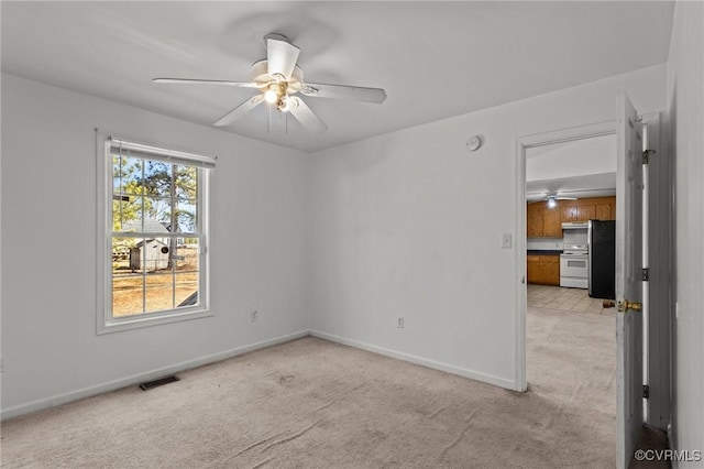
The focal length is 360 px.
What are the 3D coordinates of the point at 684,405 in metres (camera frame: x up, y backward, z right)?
(-0.73, -1.54, 1.42)

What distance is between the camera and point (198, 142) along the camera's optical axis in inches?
142

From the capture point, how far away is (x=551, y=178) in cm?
612

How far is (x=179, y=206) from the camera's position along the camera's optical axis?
3.55m

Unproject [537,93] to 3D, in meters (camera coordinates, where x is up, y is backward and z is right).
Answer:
(1.11, -2.83, 1.45)

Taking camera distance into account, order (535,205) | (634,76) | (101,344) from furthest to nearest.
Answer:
(535,205), (101,344), (634,76)

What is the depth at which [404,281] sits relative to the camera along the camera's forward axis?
377 centimetres

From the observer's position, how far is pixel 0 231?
2488 mm

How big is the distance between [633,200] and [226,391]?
3.15 m

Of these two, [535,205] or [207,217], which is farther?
[535,205]

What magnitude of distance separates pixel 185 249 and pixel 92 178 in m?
1.00

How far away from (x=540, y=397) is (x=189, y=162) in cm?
371

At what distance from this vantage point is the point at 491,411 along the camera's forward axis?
8.59 feet

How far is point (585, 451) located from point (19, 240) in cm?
396

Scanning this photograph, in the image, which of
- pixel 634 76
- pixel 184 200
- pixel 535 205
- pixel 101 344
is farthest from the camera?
pixel 535 205

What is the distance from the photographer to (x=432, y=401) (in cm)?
278

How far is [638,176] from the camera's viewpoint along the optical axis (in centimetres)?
222

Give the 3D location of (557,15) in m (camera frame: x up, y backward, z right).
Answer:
(1.13, -1.86, 1.06)

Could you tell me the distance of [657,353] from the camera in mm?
2354

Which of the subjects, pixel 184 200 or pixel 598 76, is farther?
pixel 184 200

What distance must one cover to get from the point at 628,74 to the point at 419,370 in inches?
113

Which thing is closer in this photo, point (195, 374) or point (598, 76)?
point (598, 76)

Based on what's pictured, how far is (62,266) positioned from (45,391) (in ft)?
3.02
